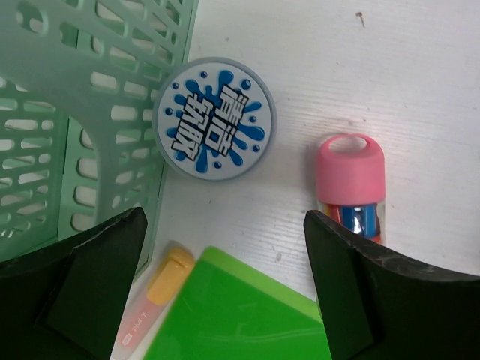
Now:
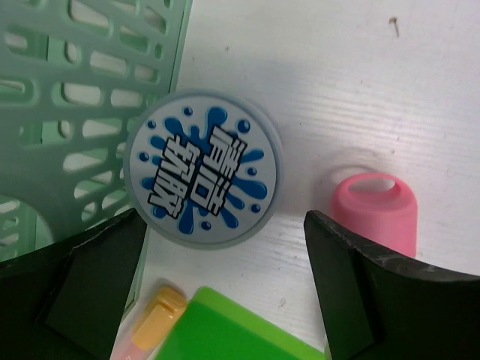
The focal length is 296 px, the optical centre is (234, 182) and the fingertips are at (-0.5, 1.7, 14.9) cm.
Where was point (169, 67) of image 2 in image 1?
[181, 54]
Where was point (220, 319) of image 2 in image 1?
[225, 275]
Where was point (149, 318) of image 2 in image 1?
[162, 275]
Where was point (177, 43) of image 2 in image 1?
[187, 34]
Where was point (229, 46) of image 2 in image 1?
[228, 37]
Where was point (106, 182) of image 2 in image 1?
[135, 140]
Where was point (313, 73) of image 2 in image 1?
[297, 57]
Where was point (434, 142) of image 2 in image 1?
[397, 111]
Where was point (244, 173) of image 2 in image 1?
[247, 121]
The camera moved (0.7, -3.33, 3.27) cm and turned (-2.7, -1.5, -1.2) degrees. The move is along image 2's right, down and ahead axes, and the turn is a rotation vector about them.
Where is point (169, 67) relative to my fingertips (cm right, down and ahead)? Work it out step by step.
Same point in image 1: (181, 54)
Lens distortion: small
Corrected for the turn = (181, 54) rotated by (2.7, 1.5, 1.2) degrees = (191, 37)
Disparity in y = 37 − 67 = -30 px
Pixels from centre = 37 − 182 = -145 px
Depth = (focal length × move down − pixels from centre × move ahead) / disparity = (296 × (-3.33) − (-145) × 3.27) / (-30) = (-985.68 − (-474.15)) / (-30) = -511.53 / (-30) = 17.1 cm
Right of the camera = (x − centre x) × depth / focal length = (169 − 234) × 17.1 / 296 = -3.8 cm
Down from the camera = (y − centre y) × depth / focal length = (67 − 182) × 17.1 / 296 = -6.6 cm
From the fingertips = (right, down, depth) − fingertips = (-3.8, -6.6, 17.1) − (-0.5, 1.7, 14.9) = (-3.3, -8.3, 2.2) cm
Between the fingers? no
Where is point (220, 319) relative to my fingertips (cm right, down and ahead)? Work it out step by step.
Same point in image 1: (225, 275)
Lens distortion: small
Corrected for the turn = (225, 275) rotated by (2.7, 1.5, 1.2) degrees = (231, 260)
Disparity in y = 260 − 319 = -59 px
Pixels from centre = 260 − 182 = 78 px
Depth = (focal length × move down − pixels from centre × move ahead) / disparity = (296 × (-3.33) − 78 × 3.27) / (-59) = (-985.68 − 255.06) / (-59) = -1240.74 / (-59) = 21.0 cm
Right of the camera = (x − centre x) × depth / focal length = (220 − 234) × 21.0 / 296 = -1.0 cm
Down from the camera = (y − centre y) × depth / focal length = (319 − 182) × 21.0 / 296 = 9.7 cm
From the fingertips = (right, down, depth) − fingertips = (-1.0, 9.7, 21.0) − (-0.5, 1.7, 14.9) = (-0.5, 8.0, 6.1) cm
Between the fingers? no
